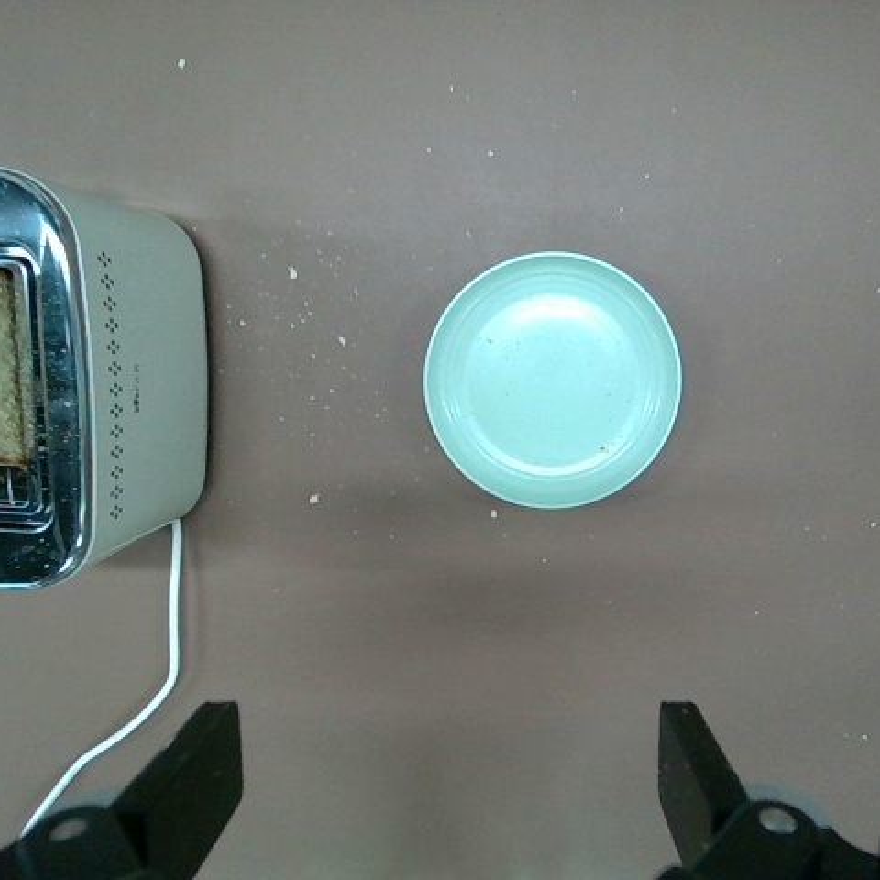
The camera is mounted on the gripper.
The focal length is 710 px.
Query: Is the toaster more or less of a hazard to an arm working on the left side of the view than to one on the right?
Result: More
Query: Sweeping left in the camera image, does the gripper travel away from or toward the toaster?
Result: Toward
